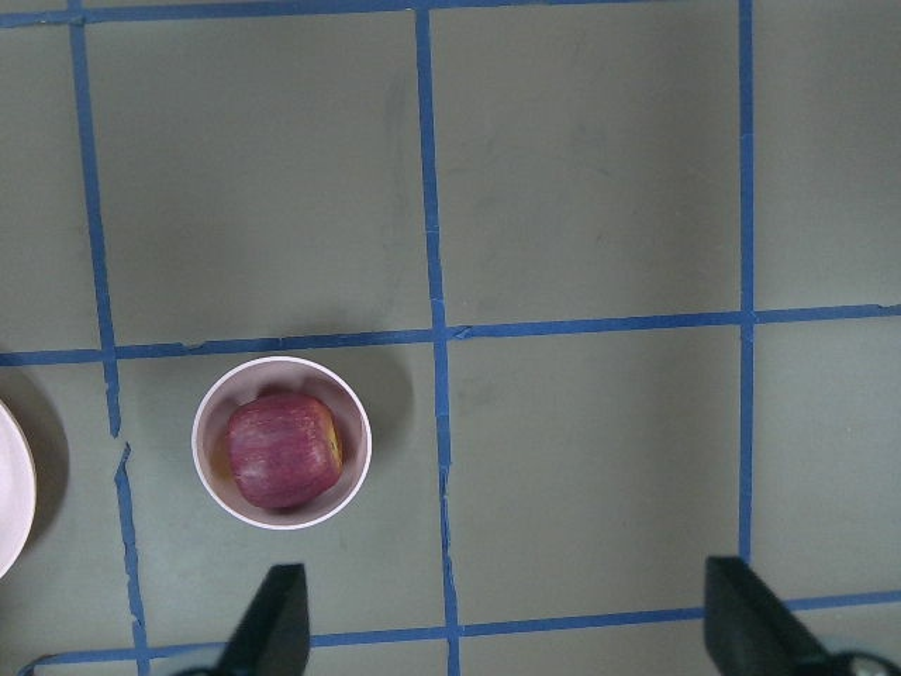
- the apple forward separation from the gripper tips along the gripper's axis: 26.9 cm
- the apple sideways distance from gripper: Left 12.7 cm
